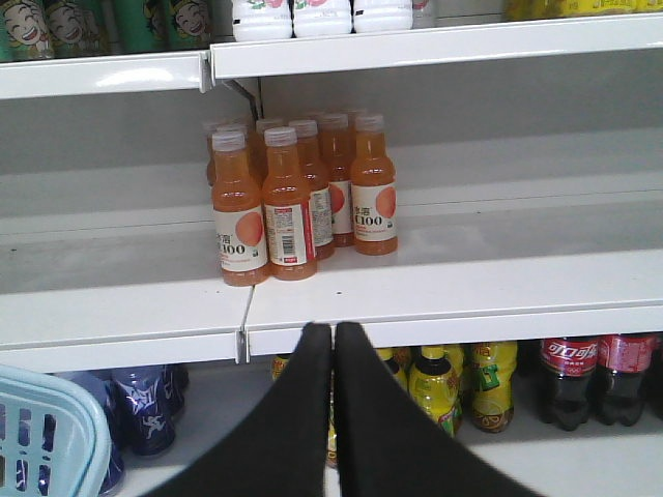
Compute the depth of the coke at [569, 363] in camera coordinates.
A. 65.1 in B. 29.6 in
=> B. 29.6 in
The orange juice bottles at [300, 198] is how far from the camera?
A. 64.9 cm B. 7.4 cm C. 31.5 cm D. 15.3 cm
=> A. 64.9 cm
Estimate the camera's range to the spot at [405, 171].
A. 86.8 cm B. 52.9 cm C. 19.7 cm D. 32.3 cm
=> A. 86.8 cm
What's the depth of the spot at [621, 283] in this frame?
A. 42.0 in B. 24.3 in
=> B. 24.3 in
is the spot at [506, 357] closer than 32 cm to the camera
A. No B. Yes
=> A. No
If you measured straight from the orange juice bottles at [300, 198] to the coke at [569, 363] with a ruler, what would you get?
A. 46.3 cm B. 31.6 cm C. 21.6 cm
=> A. 46.3 cm
